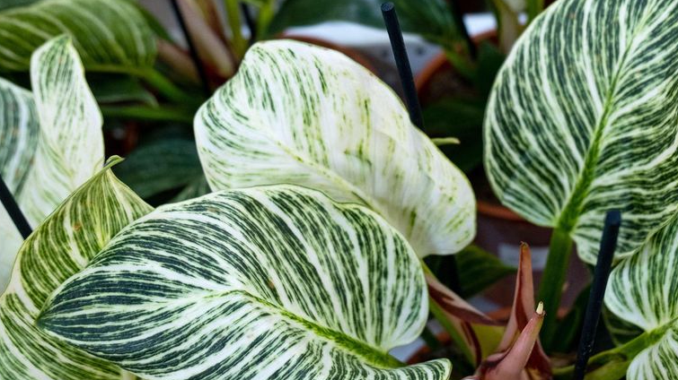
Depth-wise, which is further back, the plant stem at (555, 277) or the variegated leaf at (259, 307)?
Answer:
plant stem
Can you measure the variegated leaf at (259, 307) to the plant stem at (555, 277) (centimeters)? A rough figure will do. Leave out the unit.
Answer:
22
